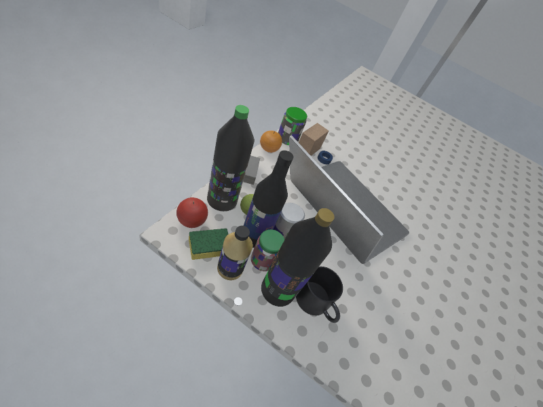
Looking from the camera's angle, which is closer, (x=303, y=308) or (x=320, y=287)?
(x=303, y=308)

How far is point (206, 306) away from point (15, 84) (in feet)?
5.96

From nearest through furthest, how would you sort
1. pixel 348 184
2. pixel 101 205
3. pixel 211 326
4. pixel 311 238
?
1. pixel 311 238
2. pixel 348 184
3. pixel 211 326
4. pixel 101 205

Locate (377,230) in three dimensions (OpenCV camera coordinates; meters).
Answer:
(0.236, 0.060, 0.713)

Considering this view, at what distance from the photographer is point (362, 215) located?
0.73m

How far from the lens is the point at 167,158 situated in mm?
1882

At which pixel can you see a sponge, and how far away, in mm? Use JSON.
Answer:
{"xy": [206, 243], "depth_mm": 781}

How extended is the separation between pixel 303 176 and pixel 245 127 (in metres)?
0.28

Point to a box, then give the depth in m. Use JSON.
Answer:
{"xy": [252, 170], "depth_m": 0.980}

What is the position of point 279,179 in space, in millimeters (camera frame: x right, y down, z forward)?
(17, -51, 679)

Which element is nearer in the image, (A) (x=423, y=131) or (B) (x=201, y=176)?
(A) (x=423, y=131)

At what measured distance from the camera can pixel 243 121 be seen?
70.0 cm

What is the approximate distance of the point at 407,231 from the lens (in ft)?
3.34

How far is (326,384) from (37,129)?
195.1cm

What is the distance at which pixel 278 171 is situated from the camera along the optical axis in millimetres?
664

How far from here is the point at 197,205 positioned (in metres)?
0.80

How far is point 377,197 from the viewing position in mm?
1104

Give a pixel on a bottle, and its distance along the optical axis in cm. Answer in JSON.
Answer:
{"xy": [269, 199], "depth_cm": 70.3}

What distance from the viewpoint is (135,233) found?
1.53m

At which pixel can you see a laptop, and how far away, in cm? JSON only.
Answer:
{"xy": [343, 207], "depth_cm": 80.0}

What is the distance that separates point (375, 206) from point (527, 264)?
1.862 feet
